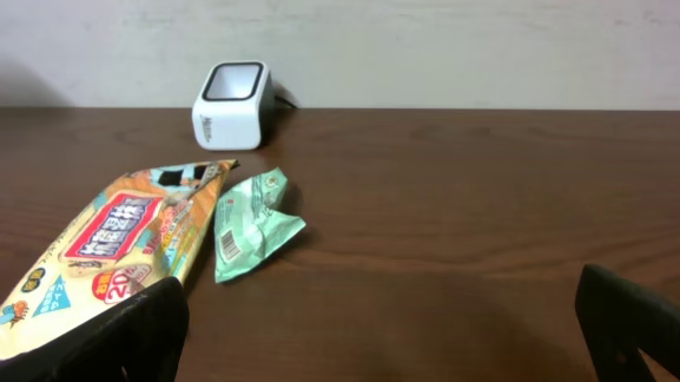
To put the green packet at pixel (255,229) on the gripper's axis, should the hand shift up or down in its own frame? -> down
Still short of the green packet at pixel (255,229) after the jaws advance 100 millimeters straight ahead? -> yep
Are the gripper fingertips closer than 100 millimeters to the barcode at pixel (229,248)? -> nope
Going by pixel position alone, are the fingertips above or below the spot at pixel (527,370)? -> above
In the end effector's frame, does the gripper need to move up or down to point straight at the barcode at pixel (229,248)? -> down
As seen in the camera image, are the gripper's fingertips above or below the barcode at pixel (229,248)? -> below
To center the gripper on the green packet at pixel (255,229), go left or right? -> left
